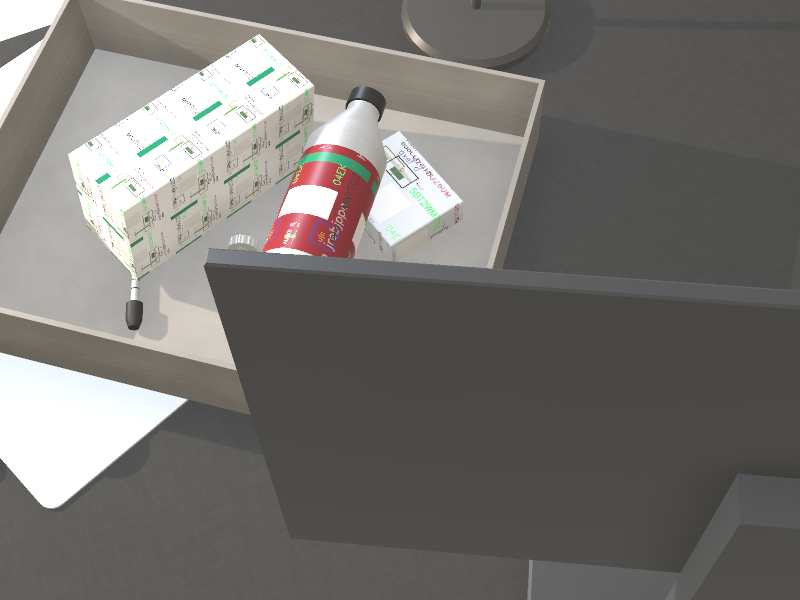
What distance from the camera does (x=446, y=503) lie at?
666mm

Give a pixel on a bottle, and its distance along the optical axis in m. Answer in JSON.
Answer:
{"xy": [334, 183], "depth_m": 0.896}

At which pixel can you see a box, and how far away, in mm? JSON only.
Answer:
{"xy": [410, 202], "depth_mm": 965}

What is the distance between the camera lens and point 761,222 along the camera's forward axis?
38.81 inches

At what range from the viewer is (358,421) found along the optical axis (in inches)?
22.89

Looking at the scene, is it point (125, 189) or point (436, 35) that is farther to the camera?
point (436, 35)

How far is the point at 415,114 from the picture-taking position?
3.413ft

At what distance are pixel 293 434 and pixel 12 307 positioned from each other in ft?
1.436

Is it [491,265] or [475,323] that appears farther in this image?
[491,265]

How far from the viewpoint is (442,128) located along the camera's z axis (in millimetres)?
1033

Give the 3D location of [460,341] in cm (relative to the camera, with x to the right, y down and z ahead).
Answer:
(2.4, 1.7, 50.0)

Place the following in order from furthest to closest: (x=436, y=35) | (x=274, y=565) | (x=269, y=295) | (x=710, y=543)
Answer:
(x=436, y=35), (x=274, y=565), (x=710, y=543), (x=269, y=295)

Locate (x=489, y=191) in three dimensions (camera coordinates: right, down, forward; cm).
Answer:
(7.2, -8.8, 100.1)

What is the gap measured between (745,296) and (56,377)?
0.617 m

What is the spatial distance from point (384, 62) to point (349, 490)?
44.0 centimetres

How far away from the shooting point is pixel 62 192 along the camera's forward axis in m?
1.011

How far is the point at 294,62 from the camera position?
1.024m

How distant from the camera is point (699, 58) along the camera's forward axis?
106.9 centimetres

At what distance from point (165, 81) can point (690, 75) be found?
1.480ft
